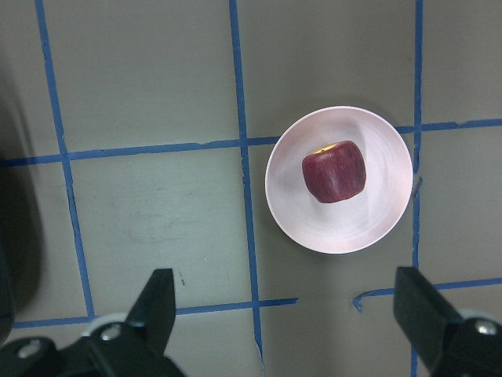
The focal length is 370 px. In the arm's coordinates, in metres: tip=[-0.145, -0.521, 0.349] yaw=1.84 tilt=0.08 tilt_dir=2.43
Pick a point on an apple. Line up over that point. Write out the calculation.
Apple: pixel (333, 169)
Where the gripper would land: (254, 174)
Error right in the image ≈ 0.089 m
Error up in the image ≈ 0.014 m
Image right, in the arm's axes = (cos(yaw), sin(yaw)) = (cos(1.84), sin(1.84)) = (-0.266, 0.964)
Image up, in the arm's axes = (-sin(yaw), cos(yaw)) = (-0.964, -0.266)
Move = error right × image right + error up × image up = 0.089 × (-0.266, 0.964) + 0.014 × (-0.964, -0.266) = (-0.037, 0.082) m
Goal = tip + move = (-0.145, -0.521) + (-0.037, 0.082) = (-0.182, -0.439) m
Length of the move = √((-0.037)² + 0.082²) = 0.090 m
Lined up already (within 0.02 m)? 0.090 ≥ 0.02, so no
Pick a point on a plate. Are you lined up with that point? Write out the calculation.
Plate: pixel (347, 225)
Where the gripper would land: (254, 174)
Error right in the image ≈ 0.130 m
Error up in the image ≈ -0.076 m
Image right, in the arm's axes = (cos(yaw), sin(yaw)) = (cos(1.84), sin(1.84)) = (-0.266, 0.964)
Image up, in the arm's axes = (-sin(yaw), cos(yaw)) = (-0.964, -0.266)
Move = error right × image right + error up × image up = 0.130 × (-0.266, 0.964) + (-0.076) × (-0.964, -0.266) = (0.039, 0.146) m
Goal = tip + move = (-0.145, -0.521) + (0.039, 0.146) = (-0.106, -0.375) m
Length of the move = √(0.039² + 0.146²) = 0.151 m
Lined up (within 0.02 m)? 0.151 ≥ 0.02, so no
